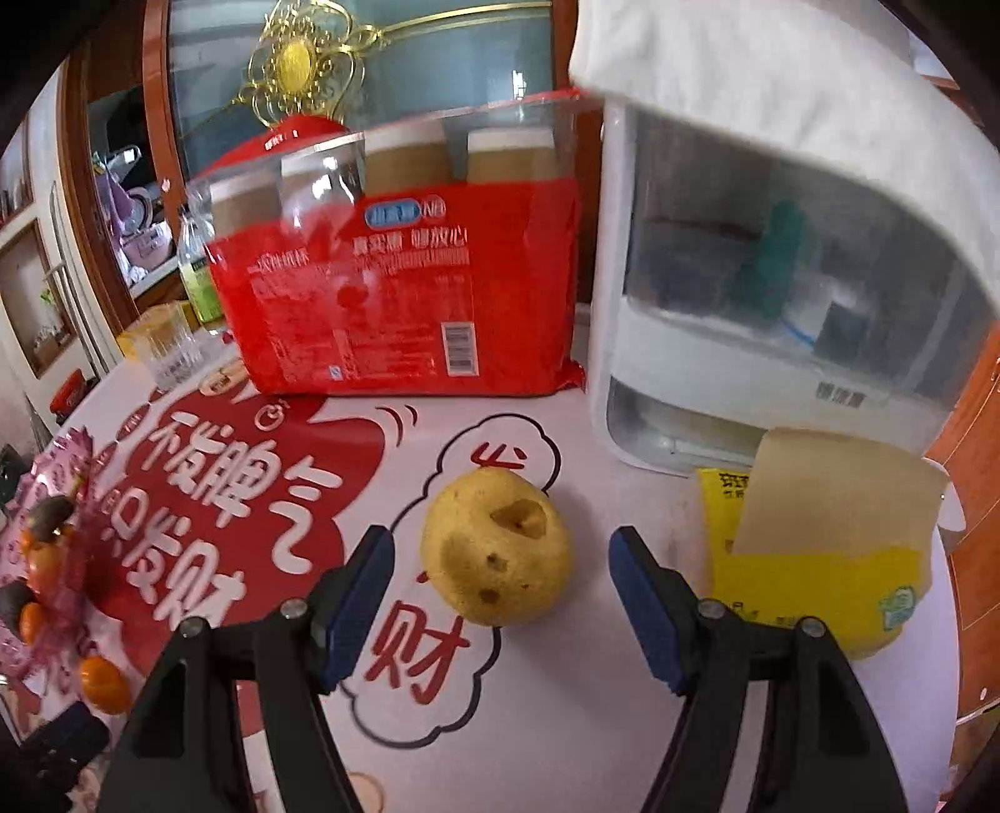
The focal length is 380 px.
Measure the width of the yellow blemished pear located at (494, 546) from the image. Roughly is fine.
6 cm
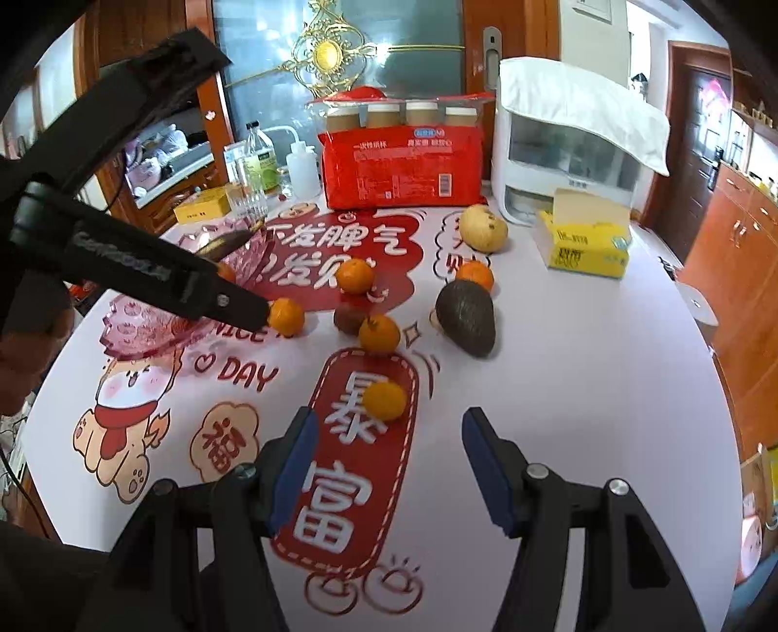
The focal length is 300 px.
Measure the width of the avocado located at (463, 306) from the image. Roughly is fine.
5 cm
